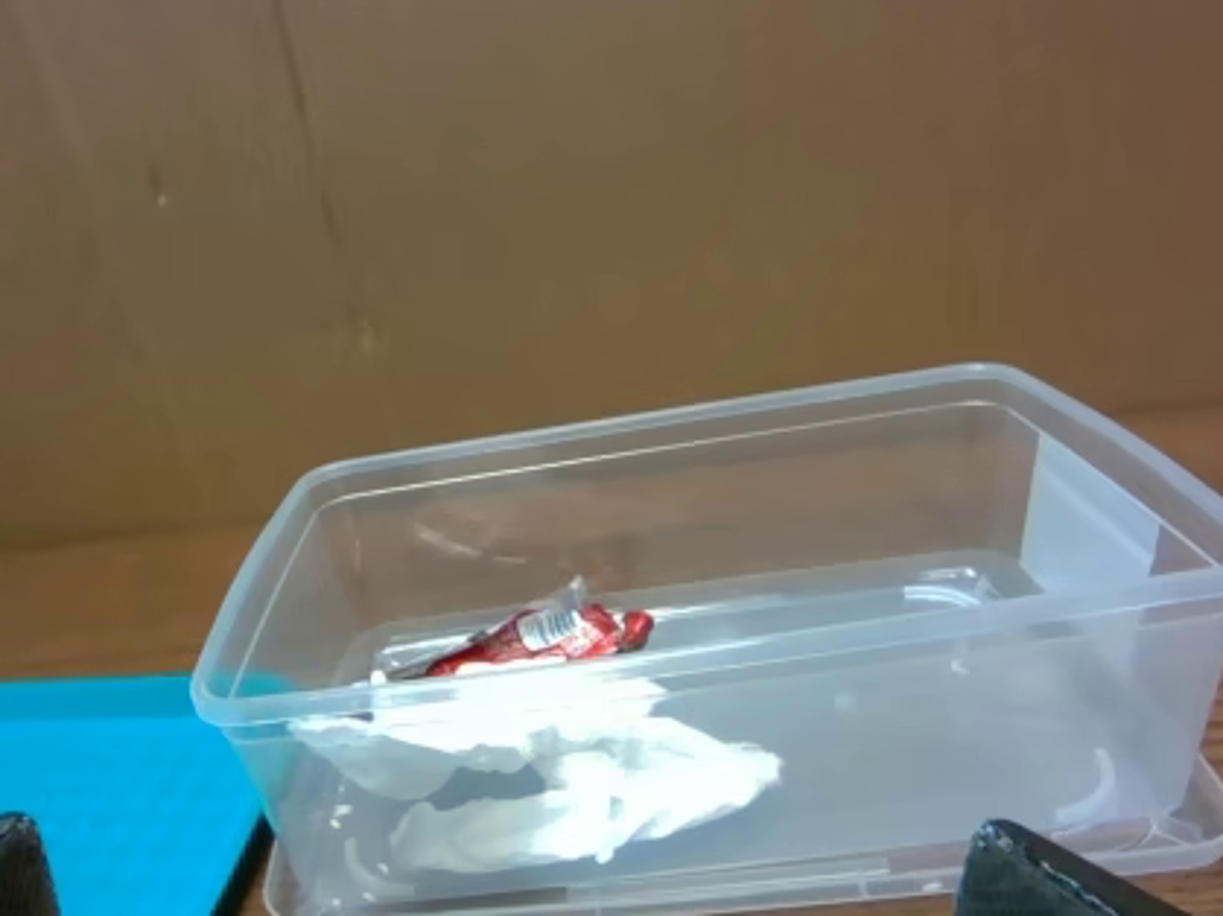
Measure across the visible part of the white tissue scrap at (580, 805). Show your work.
Physical size ≈ 12.0 cm
Endpoints: (407, 872), (743, 744)
Size in pixels = sqrt((743 - 407)^2 + (872 - 744)^2) = 360 px
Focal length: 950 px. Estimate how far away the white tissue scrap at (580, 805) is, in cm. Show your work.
Depth = focal length * physical size / size in pixels = 950 * 12.0 / 360 = 31.7 cm
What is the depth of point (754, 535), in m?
0.44
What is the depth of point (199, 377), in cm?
62.5
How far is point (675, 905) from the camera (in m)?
0.30
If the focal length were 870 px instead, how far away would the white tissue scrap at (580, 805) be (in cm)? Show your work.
Depth = focal length * physical size / size in pixels = 870 * 12.0 / 360 = 29.0 cm
